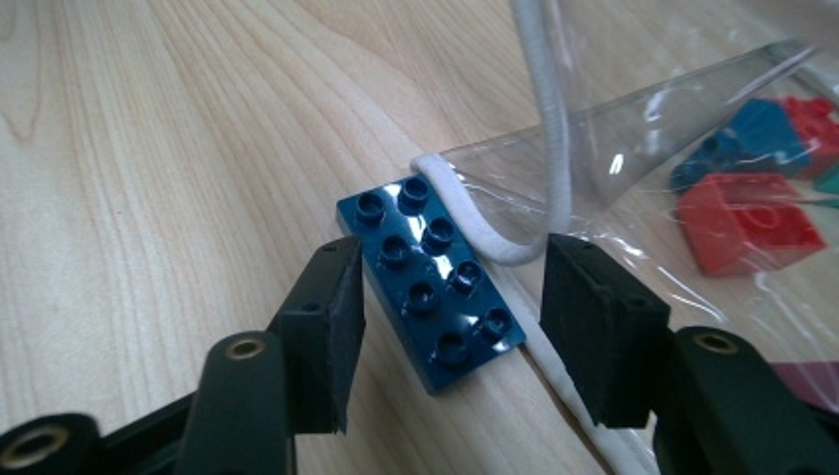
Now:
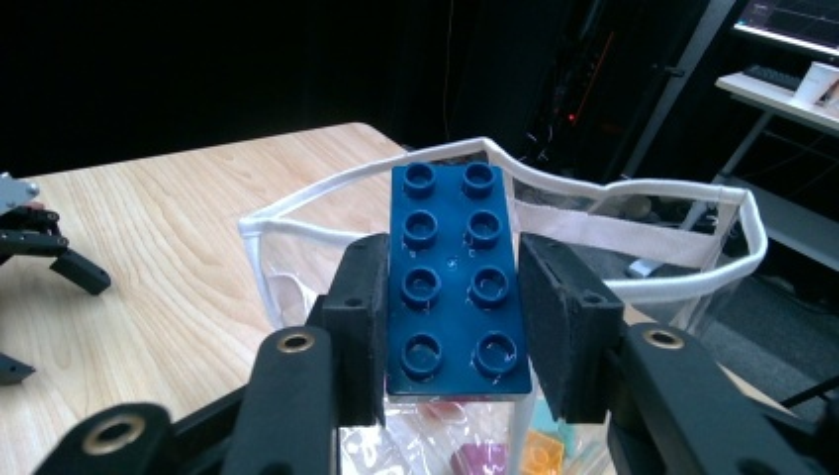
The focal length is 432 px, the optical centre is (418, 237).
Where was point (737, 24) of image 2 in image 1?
out of view
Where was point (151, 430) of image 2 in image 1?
on the gripper
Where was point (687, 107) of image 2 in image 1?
out of view
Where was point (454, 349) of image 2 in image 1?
moved
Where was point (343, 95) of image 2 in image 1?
out of view
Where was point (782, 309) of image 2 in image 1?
out of view
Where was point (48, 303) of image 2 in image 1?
out of view
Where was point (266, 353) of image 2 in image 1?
on the gripper
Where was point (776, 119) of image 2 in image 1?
out of view
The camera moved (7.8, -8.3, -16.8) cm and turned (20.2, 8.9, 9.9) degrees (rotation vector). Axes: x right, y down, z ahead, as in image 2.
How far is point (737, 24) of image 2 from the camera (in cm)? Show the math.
Match in image 1: out of view, so can't triangulate
Depth ≈ 152.1 cm
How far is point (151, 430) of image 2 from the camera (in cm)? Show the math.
Match in image 1: it moves with the camera, so can't triangulate
Depth ≈ 5.3 cm
